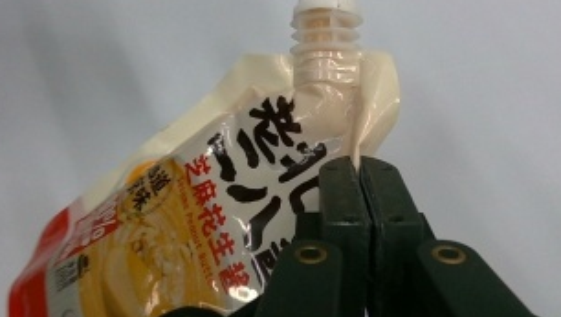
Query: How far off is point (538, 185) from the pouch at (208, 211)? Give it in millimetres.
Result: 169 mm
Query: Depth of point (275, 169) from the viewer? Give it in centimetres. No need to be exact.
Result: 11 cm
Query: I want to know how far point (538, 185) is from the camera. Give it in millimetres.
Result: 187 mm
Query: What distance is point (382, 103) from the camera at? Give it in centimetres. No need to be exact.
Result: 12 cm
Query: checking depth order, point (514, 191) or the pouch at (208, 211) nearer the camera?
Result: the pouch at (208, 211)
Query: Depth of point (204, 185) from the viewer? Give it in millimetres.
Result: 109 mm
